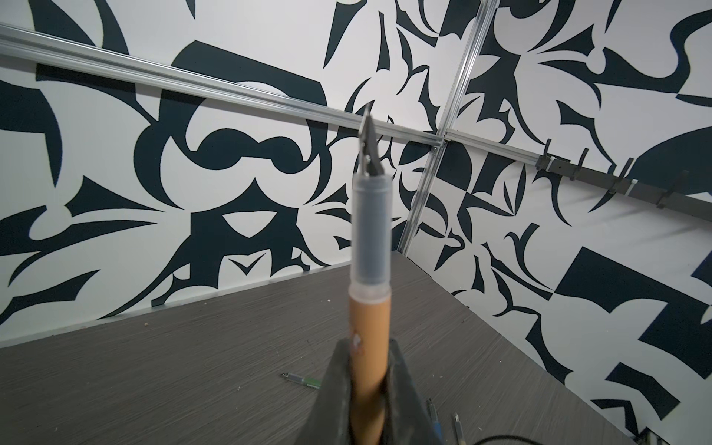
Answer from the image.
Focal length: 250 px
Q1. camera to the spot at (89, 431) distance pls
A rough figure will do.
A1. ~32 centimeters

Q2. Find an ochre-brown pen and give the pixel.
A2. (370, 320)

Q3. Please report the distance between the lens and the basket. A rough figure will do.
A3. Not in view

